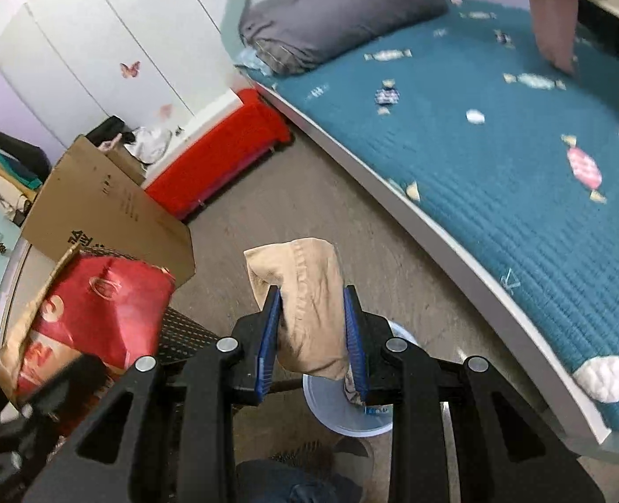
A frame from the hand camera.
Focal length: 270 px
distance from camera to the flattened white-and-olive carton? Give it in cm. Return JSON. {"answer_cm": null}
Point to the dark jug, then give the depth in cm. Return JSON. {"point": null, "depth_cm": null}
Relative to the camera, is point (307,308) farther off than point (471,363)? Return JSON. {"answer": true}
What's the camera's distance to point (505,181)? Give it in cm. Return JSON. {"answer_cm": 35.4}
